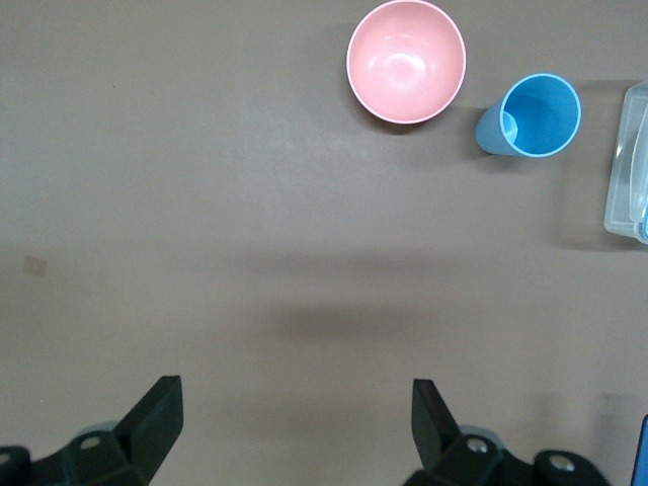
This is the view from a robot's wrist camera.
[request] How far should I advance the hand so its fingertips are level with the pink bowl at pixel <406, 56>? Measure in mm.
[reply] 337
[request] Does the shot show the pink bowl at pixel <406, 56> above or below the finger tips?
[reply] above
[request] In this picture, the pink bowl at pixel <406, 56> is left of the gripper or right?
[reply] right
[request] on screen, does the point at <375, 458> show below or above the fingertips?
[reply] below
